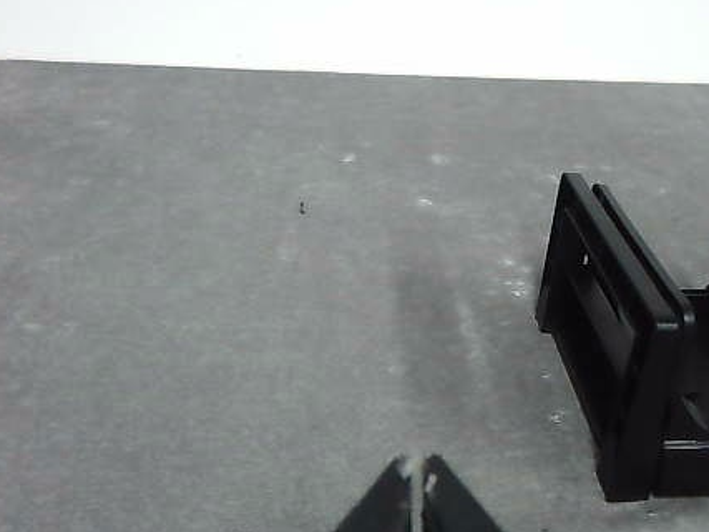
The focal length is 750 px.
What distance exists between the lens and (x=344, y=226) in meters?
0.450

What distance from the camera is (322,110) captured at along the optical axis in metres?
0.629

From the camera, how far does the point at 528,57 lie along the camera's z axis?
700 mm

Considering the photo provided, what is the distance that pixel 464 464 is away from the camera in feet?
0.924

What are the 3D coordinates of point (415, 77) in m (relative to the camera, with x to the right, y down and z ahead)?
(0.058, -0.176, 0.713)

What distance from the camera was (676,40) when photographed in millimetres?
690

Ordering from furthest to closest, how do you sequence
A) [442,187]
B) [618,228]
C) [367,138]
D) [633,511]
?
[367,138] > [442,187] > [618,228] > [633,511]

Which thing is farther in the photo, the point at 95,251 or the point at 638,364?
the point at 95,251

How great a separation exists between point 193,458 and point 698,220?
34.8 centimetres

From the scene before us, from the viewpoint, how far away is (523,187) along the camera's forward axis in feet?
1.658

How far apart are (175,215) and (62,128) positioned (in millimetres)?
174

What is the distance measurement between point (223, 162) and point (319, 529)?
1.076 feet

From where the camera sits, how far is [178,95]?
2.128 ft

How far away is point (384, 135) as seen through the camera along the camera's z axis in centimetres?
58.3

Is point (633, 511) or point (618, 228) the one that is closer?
point (633, 511)

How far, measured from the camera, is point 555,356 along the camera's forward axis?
34.1 centimetres

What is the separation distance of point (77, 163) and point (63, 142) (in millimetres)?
42

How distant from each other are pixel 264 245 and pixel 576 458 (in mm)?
217

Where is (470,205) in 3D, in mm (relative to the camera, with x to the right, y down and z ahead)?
(75, -39, 481)

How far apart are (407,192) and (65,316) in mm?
225

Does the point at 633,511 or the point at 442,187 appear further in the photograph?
the point at 442,187

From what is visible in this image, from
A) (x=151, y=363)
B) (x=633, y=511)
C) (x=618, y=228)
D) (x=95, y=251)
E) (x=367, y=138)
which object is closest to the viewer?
(x=633, y=511)

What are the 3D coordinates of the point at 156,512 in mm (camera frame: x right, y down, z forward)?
(-68, 85, 264)
